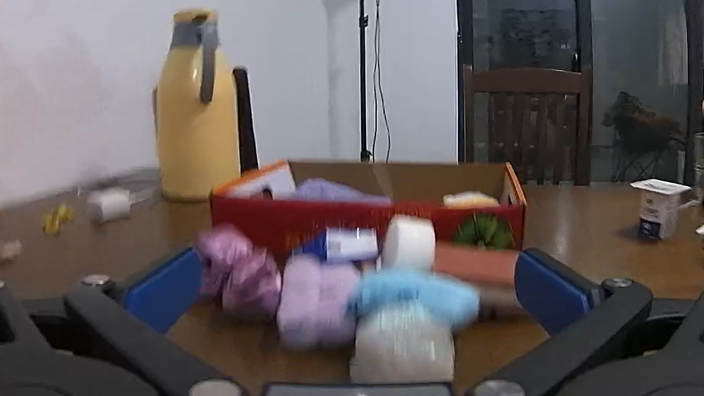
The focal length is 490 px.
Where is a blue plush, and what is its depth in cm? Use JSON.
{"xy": [453, 303], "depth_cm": 29.5}
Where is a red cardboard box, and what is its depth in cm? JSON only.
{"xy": [254, 203], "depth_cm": 48.8}
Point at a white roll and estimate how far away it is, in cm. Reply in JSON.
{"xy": [410, 244], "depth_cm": 37.0}
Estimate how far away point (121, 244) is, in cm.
53.4
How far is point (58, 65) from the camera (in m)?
0.805
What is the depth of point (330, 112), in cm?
226.6
